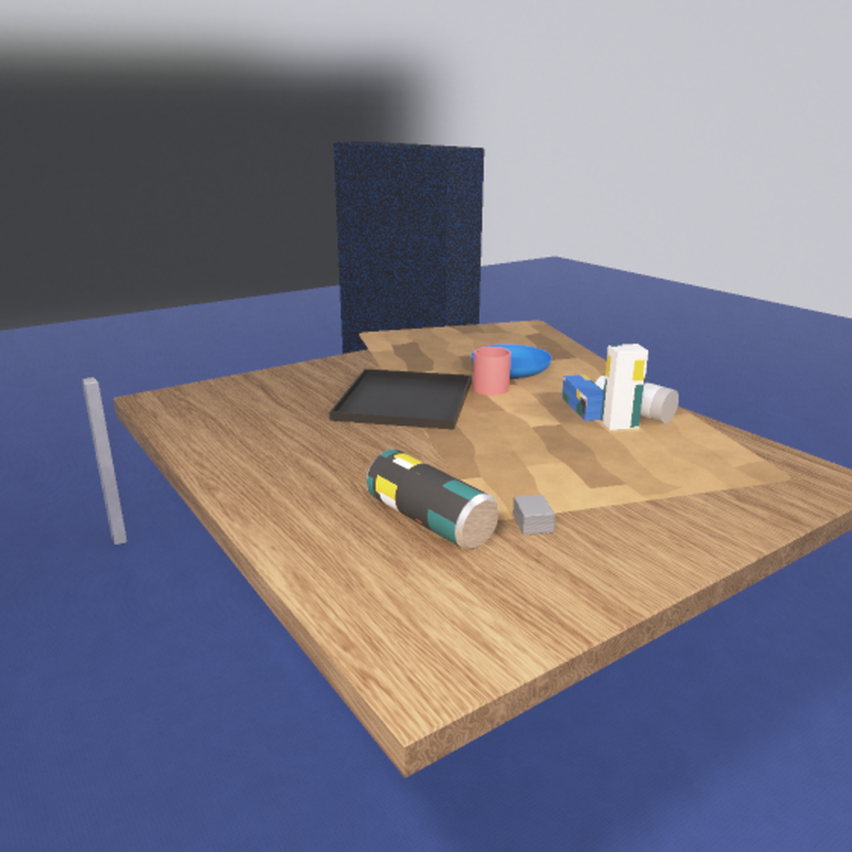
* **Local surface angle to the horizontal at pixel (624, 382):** 90°
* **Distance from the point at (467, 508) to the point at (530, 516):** 7 centimetres
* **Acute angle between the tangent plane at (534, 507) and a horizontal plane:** 1°
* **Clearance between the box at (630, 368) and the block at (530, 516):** 23 centimetres
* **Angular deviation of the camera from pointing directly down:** 67°
